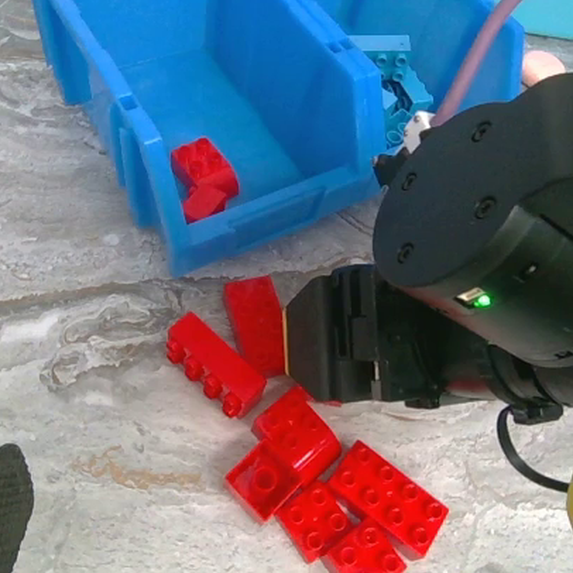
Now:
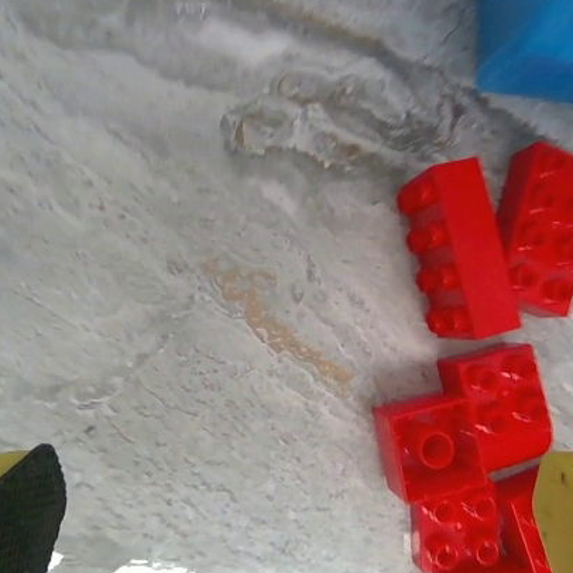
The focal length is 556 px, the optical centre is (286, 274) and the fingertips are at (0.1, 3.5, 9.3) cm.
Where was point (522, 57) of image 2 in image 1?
[177, 253]
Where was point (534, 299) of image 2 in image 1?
[271, 367]
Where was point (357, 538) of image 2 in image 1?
[263, 572]
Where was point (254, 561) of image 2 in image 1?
out of view
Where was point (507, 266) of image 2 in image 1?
[245, 358]
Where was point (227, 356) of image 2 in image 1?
[115, 510]
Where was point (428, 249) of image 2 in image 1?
[197, 374]
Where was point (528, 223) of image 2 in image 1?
[245, 329]
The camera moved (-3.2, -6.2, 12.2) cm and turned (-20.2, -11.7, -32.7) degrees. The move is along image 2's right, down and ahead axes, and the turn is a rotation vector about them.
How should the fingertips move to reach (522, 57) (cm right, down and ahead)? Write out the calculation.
In image 1: (177, 253)
Lens distortion: small
With the camera's turn undone = (177, 253) rotated by (20.2, 11.7, 32.7) degrees = (371, 29)
Parallax in x = 371 − 522 = -151 px
Pixels from centre = 371 − 286 = 85 px
Depth = (focal length × move right − pixels from centre × move ahead) / parallax = (556 × (-3.2) − 85 × 12.2) / (-151) = (-1779.2 − 1037) / (-151) = -2816.2 / (-151) = 18.7 cm
Right of the camera ≈ 8.1 cm
Down from the camera ≈ -7.4 cm
Offset = (right, down, depth) − fingertips = (8.1, -7.4, 18.7) − (0.1, 3.5, 9.3) = (8.0, -10.9, 9.4) cm
Would closing now pinch that exact spot? no
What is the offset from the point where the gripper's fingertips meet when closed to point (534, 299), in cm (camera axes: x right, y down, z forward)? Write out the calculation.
In image 1: (271, 367)
Lens distortion: small
With the camera's turn undone = (271, 367) rotated by (20.2, 11.7, 32.7) degrees = (388, 188)
Parallax in x = 388 − 534 = -146 px
Pixels from centre = 388 − 286 = 102 px
Depth = (focal length × move right − pixels from centre × move ahead) / parallax = (556 × (-3.2) − 102 × 12.2) / (-146) = (-1779.2 − 1244.4) / (-146) = -3023.6 / (-146) = 20.7 cm
Right of the camera = (x − centre x) × depth / focal length = (534 − 286) × 20.7 / 556 = 9.2 cm
Down from the camera = (y − centre y) × depth / focal length = (299 − 274) × 20.7 / 556 = 0.9 cm
Offset = (right, down, depth) − fingertips = (9.2, 0.9, 20.7) − (0.1, 3.5, 9.3) = (9.1, -2.6, 11.4) cm
Would closing now pinch that exact spot? no
